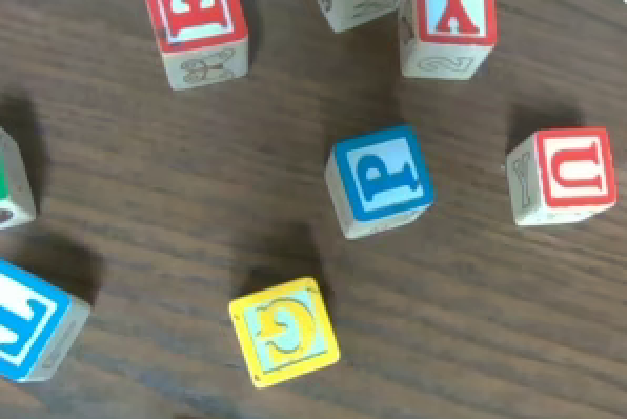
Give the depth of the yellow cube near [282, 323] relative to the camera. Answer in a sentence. Its depth is about 0.226 m.
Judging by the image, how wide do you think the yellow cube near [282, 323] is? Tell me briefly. Looks like 0.030 m.
